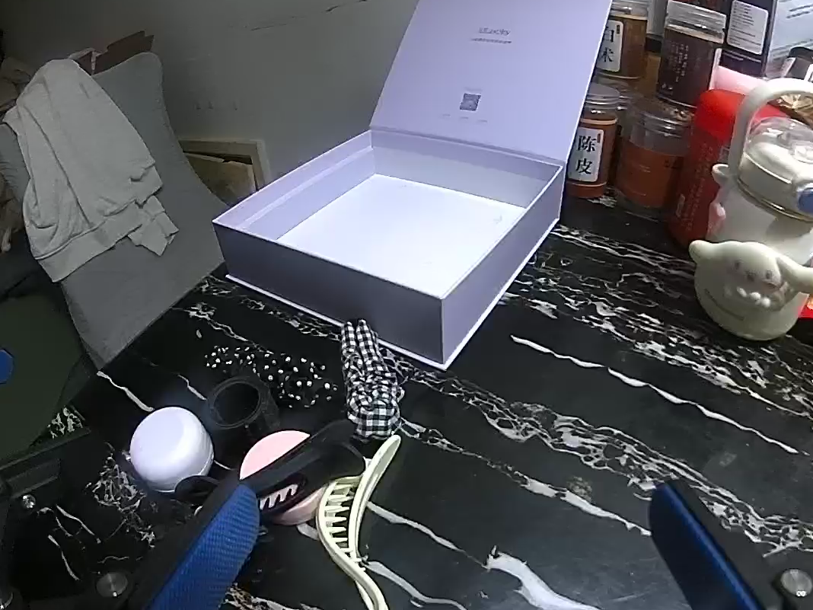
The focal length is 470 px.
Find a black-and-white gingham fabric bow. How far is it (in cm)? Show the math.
Position in the image: (374, 391)
Edge pixels: (345, 381), (397, 376)
Size in pixels = √((397 - 345)² + (381 - 376)²) = 52 px
Actual size ≈ 3.1 cm
Distance = focal length · actual size / size in pixels = 470 · 3.1 / 52 = 28.0 cm
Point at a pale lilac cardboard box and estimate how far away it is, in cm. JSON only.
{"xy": [408, 229], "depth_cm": 42.3}
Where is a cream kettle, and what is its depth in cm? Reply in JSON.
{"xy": [776, 225], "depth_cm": 24.5}
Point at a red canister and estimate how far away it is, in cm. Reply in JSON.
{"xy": [712, 126], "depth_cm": 32.0}
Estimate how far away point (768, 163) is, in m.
0.233
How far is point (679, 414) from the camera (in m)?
0.276
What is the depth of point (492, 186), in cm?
45.0
